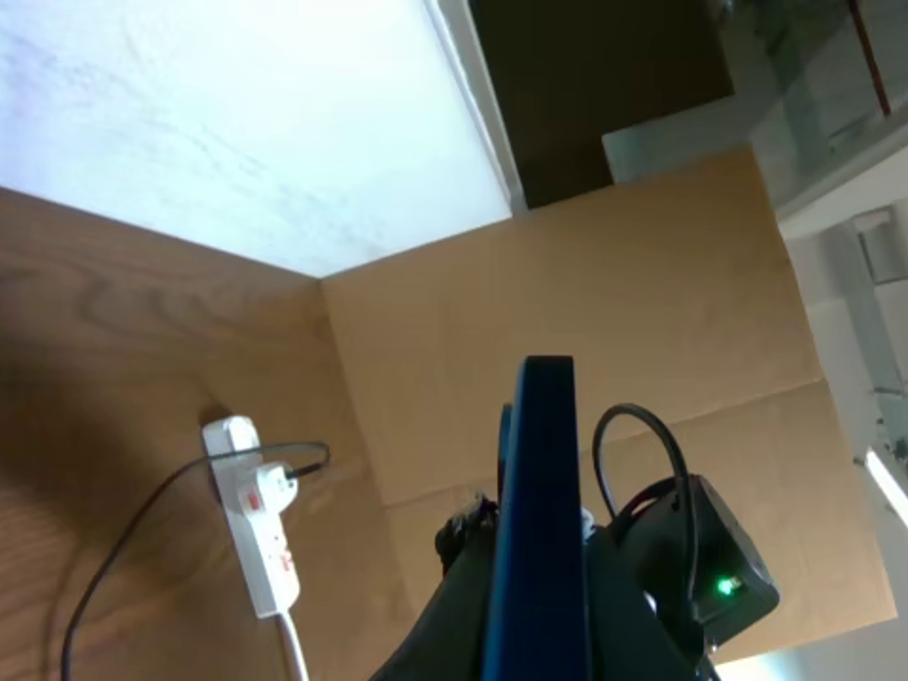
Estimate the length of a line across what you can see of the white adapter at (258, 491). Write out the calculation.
Real size ≈ 20.6 cm
Opposite edges: (236, 417), (292, 603)
Size in the image = √((292 − 236)² + (603 − 417)²) = 194 px
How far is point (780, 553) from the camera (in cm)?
98.5
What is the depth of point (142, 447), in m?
0.535
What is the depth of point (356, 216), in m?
0.784
